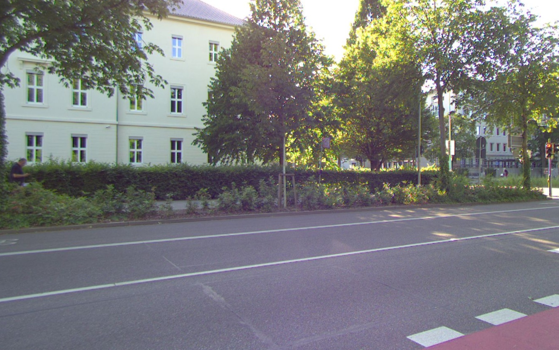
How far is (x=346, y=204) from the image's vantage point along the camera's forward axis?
1543 centimetres

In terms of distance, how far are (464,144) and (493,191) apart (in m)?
44.9

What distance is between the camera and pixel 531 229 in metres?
8.96

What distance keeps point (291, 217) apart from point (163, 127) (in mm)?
23101

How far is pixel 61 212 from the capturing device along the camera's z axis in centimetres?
1126

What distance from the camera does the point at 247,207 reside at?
14188 mm

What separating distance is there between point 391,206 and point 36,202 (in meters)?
11.6

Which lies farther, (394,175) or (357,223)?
(394,175)

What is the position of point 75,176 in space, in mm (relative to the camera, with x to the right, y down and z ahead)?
(-8043, 23, 16651)

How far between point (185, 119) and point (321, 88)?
549 inches

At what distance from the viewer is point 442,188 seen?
1852 centimetres

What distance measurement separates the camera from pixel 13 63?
92.0 ft

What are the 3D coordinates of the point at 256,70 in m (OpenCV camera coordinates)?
(-0.77, -3.45, 13.80)

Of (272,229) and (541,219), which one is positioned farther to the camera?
(541,219)

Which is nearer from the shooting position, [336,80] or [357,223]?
[357,223]

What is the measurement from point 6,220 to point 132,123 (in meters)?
22.2

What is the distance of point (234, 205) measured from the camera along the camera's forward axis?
568 inches

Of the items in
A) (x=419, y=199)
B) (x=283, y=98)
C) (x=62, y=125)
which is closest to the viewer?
(x=283, y=98)

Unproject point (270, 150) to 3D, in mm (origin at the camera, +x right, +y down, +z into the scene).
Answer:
(-477, -1272, 22299)

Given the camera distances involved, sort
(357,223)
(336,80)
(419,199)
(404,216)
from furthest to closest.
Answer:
(336,80)
(419,199)
(404,216)
(357,223)

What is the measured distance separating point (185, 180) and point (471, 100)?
57.5 feet

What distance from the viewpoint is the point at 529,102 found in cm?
1974

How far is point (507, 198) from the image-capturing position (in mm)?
19658
